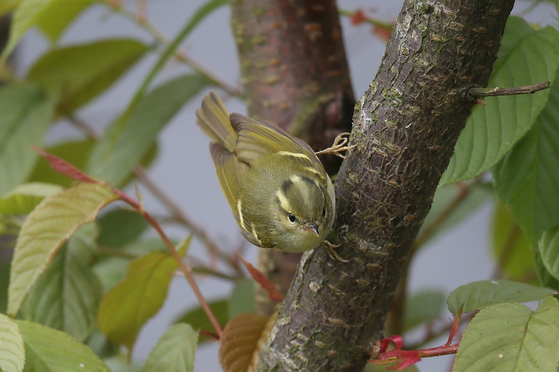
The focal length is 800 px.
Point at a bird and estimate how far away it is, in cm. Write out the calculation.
Pixel: (268, 180)
Opposite edges: (203, 98), (340, 259)
Size in pixels = sqrt((340 - 203)**2 + (259 - 98)**2) = 211 px
True size ~ 9.3 cm
Distance = focal length * true size / size in pixels = 800 * 9.3 / 211 = 35.3 cm
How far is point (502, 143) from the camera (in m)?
0.300
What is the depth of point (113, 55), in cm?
49.0
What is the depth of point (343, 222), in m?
0.286
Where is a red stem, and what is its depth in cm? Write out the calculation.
Pixel: (175, 256)
Opposite edges: (114, 188), (220, 337)
Size in pixels = sqrt((220 - 114)**2 + (337 - 188)**2) = 183 px
True size ~ 7.6 cm
Distance = focal length * true size / size in pixels = 800 * 7.6 / 183 = 33.2 cm
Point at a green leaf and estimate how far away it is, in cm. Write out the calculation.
Pixel: (51, 234)
Opposite edges: (8, 313), (92, 183)
Size in pixels = sqrt((92 - 8)**2 + (313 - 183)**2) = 155 px
True size ~ 6.1 cm
Distance = focal length * true size / size in pixels = 800 * 6.1 / 155 = 31.5 cm
